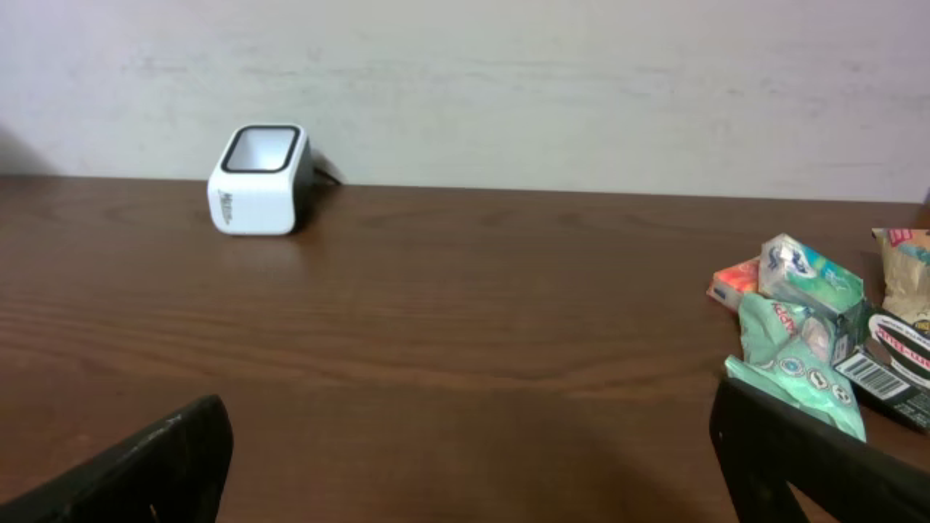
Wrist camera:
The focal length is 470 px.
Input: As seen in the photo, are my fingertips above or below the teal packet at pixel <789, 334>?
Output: below
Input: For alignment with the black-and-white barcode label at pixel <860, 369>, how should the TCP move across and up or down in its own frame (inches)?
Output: right by 9.4 / down by 4.1
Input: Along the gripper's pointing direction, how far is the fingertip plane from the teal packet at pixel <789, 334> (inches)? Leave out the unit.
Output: 7.7
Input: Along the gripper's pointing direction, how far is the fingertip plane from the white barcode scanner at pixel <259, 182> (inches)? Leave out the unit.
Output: 15.1
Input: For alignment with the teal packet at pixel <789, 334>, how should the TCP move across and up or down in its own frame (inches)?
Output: right by 8.7 / down by 4.2
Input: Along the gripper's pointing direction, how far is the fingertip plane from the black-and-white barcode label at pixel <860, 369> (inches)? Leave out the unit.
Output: 6.2
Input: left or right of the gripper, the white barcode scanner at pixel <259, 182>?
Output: left
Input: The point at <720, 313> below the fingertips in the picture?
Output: no
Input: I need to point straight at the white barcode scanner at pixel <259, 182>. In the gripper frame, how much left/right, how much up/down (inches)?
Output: left by 8.0 / down by 2.1
